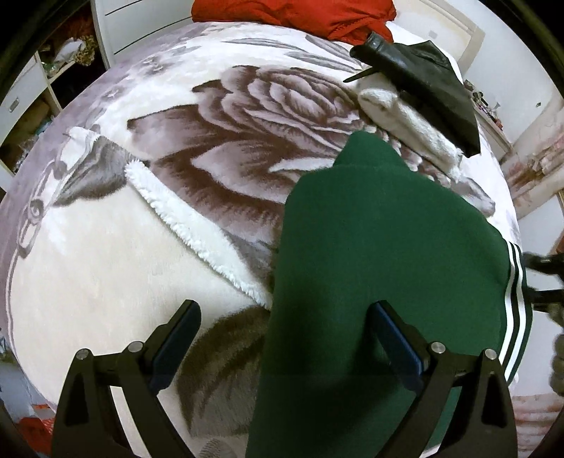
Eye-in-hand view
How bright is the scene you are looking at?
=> The scene is brightly lit, with the pale areas looking very light.
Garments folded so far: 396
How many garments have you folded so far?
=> 396 garments
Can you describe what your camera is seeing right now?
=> A dark green garment with white stripes lies on a bed covered by a fluffy floral blanket, with black gripper jaws in the foreground and more fabric items at the far end.
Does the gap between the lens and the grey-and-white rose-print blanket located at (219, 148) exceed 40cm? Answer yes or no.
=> No
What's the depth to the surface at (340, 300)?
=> 11.1cm
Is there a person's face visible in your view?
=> No, there isn't.
